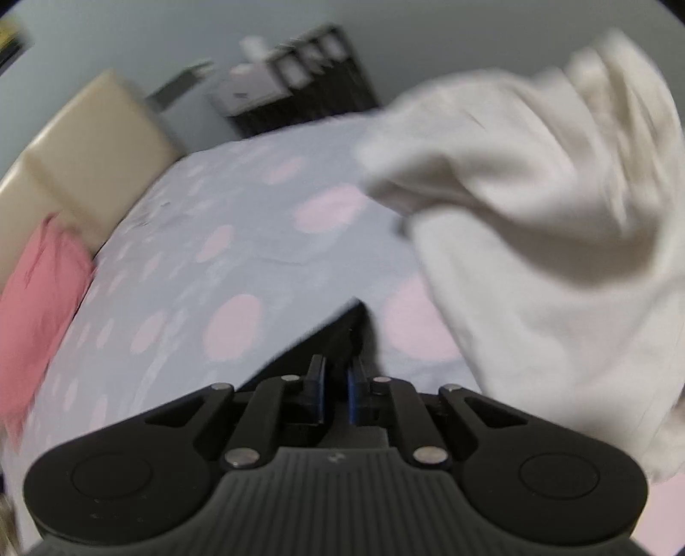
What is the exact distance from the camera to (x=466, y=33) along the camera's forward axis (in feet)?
2.382

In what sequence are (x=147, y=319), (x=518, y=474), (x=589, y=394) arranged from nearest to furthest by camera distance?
(x=518, y=474), (x=589, y=394), (x=147, y=319)

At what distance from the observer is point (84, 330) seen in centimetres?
54.6

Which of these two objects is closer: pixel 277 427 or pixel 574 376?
pixel 277 427

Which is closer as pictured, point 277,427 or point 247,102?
point 277,427

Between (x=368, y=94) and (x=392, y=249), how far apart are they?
1.203 meters

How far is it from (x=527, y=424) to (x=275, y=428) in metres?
0.060

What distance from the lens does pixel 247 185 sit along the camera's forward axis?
0.484 m

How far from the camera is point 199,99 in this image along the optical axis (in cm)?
114.7

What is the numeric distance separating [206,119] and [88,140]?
0.548 meters

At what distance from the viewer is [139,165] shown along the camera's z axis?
39.16 inches

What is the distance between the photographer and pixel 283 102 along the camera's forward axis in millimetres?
1018

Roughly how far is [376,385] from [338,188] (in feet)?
0.891

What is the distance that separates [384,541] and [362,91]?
54.31 inches

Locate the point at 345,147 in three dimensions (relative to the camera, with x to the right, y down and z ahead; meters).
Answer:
(0.011, -0.183, 0.395)

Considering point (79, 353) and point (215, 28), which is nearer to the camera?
point (79, 353)

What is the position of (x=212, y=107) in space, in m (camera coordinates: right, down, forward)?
(-0.553, -0.805, 1.201)

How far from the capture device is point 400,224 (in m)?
0.250

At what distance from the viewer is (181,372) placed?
27.8 cm

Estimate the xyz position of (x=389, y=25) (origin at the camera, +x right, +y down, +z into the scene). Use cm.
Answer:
(18.8, -92.8, 84.9)

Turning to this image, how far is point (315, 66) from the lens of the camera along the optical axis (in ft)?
3.182

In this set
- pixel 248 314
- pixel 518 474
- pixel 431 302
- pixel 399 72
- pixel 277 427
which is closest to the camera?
pixel 518 474

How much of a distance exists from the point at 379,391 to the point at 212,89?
1.513 metres
